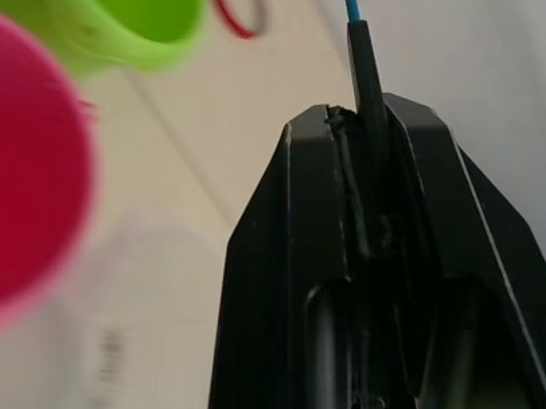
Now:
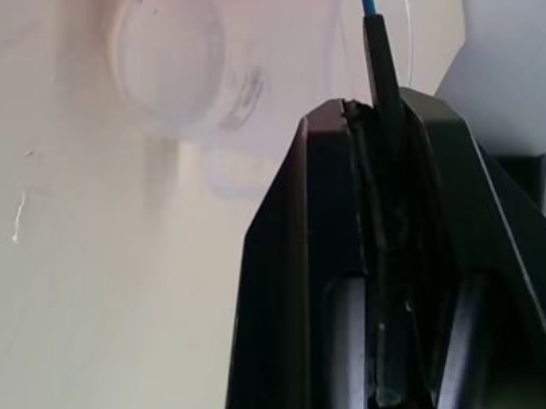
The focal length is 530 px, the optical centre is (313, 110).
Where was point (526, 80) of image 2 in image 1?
hidden
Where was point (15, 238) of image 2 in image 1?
out of view
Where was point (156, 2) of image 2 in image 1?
out of view
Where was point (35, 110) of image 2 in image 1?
out of view
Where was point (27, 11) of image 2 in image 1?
out of view
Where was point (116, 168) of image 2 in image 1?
out of view
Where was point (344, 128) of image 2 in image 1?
on the gripper
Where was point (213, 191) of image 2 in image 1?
out of view
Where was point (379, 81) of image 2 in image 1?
on the gripper
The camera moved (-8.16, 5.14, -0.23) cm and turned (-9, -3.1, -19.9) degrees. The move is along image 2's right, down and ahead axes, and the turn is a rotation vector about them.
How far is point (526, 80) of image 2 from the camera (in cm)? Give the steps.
In image 1: hidden, so can't triangulate
Depth ≈ 84.0 cm
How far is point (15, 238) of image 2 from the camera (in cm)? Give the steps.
In image 1: out of view, so can't triangulate
Depth ≈ 21.6 cm
